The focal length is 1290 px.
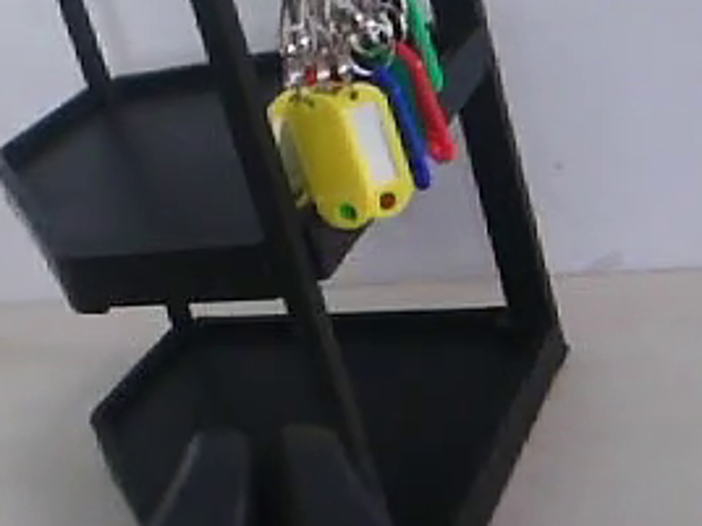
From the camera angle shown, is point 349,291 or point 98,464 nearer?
point 98,464

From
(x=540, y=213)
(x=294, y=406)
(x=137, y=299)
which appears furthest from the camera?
(x=540, y=213)

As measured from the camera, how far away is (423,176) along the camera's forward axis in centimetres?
46.3

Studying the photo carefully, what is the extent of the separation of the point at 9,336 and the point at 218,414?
276 millimetres

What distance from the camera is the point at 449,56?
0.565 meters

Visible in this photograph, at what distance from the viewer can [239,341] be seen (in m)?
0.754

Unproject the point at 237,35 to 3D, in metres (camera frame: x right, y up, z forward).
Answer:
(-0.036, 0.072, 0.405)

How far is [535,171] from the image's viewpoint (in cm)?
73.1

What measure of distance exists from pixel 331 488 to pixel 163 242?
36.6cm

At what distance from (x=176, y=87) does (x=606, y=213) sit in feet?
0.816

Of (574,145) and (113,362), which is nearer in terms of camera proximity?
(574,145)

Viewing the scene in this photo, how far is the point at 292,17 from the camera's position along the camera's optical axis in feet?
1.407

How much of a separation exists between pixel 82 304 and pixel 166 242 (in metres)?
0.048

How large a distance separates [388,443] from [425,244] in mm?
189

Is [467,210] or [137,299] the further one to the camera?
[467,210]

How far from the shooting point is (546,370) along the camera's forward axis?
0.653 metres

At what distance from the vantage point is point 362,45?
1.473 feet

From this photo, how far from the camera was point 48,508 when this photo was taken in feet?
2.208

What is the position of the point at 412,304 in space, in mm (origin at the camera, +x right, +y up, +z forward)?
(36, -24, 767)

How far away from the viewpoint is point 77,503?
67.1 centimetres

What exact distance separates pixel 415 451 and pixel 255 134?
0.777 feet

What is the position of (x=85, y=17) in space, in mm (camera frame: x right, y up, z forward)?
(-147, 136, 700)

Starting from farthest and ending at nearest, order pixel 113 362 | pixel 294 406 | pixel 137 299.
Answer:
1. pixel 113 362
2. pixel 294 406
3. pixel 137 299
